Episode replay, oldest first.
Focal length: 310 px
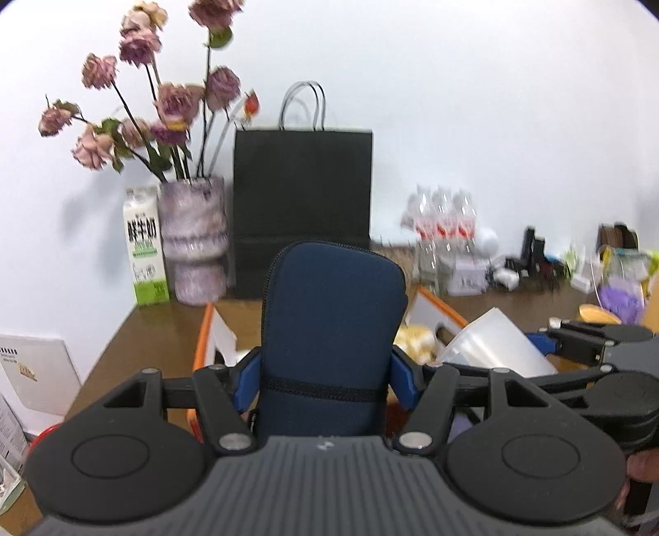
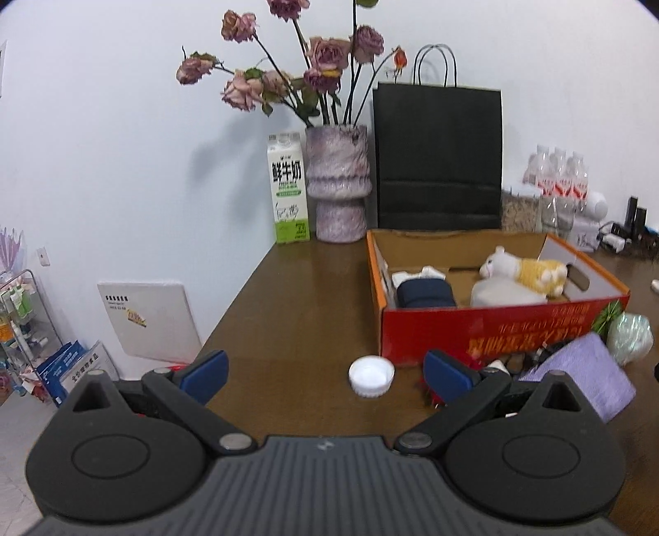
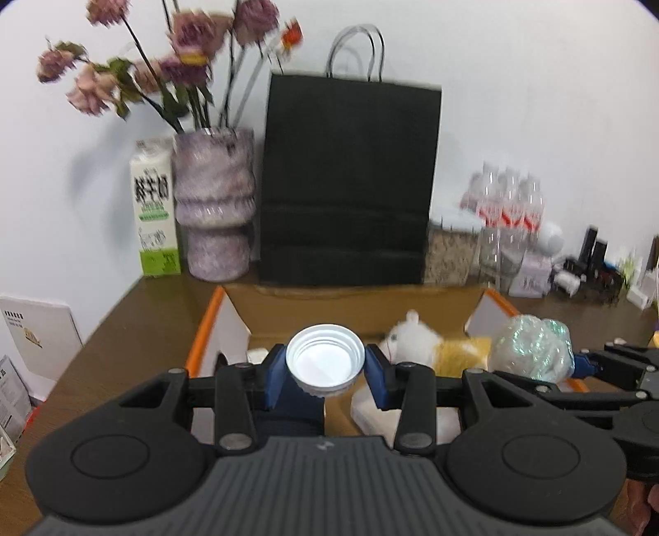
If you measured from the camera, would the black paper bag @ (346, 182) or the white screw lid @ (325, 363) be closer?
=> the white screw lid
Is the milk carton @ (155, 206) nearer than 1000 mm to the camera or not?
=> yes
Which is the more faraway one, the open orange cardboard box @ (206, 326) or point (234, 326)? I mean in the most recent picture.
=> point (234, 326)
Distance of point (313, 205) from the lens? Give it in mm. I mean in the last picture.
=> 443 mm
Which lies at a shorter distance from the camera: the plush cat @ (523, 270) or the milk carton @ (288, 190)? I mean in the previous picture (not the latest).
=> the plush cat
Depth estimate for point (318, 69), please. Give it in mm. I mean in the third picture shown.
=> 444 mm
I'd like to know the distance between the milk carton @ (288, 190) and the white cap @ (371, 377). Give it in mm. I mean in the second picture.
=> 457 mm
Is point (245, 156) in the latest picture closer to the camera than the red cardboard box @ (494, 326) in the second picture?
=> no
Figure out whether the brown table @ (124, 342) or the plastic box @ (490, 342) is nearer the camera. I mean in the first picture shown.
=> the plastic box
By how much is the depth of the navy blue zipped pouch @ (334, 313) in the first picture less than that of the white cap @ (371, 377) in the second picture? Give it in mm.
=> 132 mm
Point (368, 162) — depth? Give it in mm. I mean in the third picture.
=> 419 mm
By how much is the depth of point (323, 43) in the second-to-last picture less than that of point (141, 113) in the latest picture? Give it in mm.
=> 67 mm
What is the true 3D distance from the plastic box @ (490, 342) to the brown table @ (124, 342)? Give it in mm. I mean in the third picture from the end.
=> 514 mm
